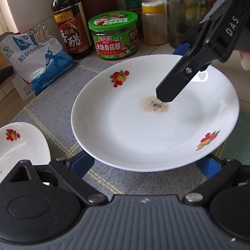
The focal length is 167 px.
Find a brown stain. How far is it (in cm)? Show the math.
Position in the image: (153, 104)
Endpoints: (139, 102), (168, 107)
Apparent size = √((168 − 139)² + (107 − 102)²) = 29 px
True size ≈ 3.6 cm
Distance from the camera = focal length × true size ÷ apparent size = 167 × 3.6 ÷ 29 = 20.7 cm
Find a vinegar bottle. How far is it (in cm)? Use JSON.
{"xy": [69, 11], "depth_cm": 26.8}
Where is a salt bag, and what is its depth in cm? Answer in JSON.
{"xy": [38, 60], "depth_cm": 26.9}
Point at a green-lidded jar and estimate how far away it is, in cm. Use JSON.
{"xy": [113, 36], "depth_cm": 28.7}
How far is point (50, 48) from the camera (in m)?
0.288
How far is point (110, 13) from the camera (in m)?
0.322
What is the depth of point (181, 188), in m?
0.155
